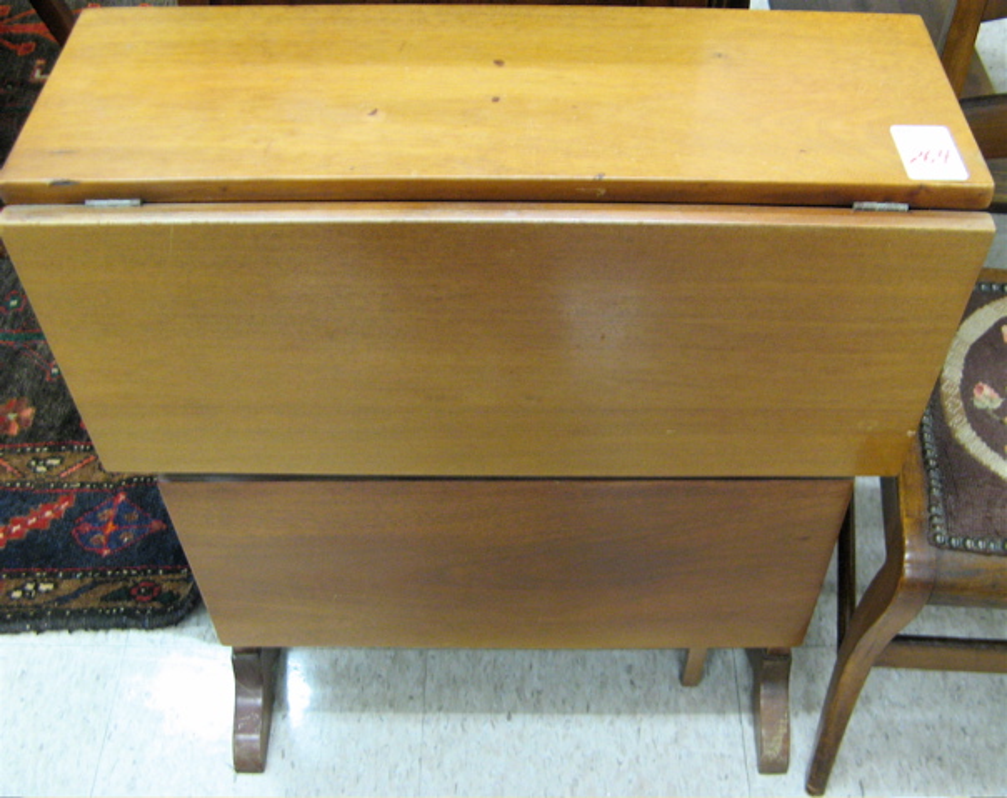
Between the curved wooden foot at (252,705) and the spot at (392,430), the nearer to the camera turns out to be the spot at (392,430).
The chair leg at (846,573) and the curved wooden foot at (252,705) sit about 55 cm from each other.
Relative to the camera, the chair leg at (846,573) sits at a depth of 136 cm.
